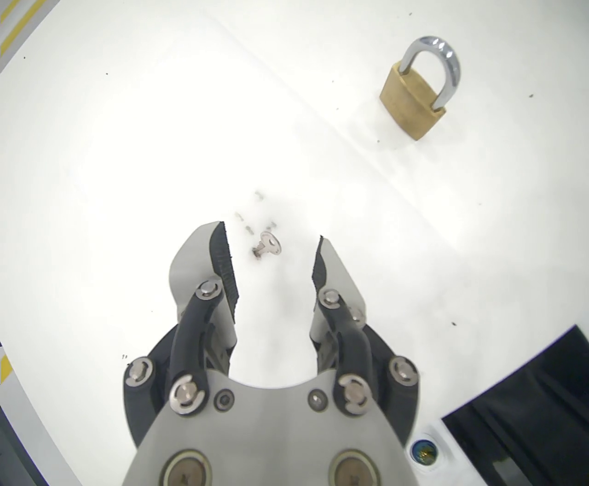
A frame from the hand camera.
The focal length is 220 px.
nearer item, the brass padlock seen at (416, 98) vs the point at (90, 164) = The brass padlock seen at (416, 98).
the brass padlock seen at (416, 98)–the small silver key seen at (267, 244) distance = 0.137 m.
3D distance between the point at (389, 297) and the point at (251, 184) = 0.138 m.
